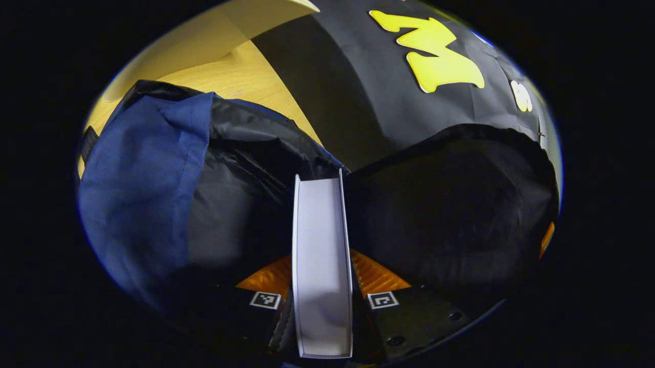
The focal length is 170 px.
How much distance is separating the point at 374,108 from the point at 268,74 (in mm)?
268

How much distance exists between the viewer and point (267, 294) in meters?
0.066

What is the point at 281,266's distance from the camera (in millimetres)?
107

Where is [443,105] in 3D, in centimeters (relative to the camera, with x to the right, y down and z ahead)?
(30.1, -23.7, 28.3)

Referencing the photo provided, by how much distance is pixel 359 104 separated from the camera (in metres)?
0.341

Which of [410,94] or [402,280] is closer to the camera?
[402,280]

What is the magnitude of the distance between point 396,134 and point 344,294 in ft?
1.373

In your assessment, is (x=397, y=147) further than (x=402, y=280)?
Yes

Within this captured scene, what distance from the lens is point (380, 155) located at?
0.444 metres

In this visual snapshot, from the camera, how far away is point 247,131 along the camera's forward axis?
120 millimetres

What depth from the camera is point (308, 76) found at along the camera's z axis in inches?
11.99

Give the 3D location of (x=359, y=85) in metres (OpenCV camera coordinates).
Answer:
(0.077, -0.268, 0.304)

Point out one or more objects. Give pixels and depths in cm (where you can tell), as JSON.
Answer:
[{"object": "schoolbag", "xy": [148, 168]}, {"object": "white book", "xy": [321, 255], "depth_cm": 10.1}]

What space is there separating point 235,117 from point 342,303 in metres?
0.179

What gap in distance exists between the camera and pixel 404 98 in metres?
0.302

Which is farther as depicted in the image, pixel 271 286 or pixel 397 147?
pixel 397 147

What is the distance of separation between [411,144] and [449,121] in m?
0.142

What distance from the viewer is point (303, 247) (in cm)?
10.5
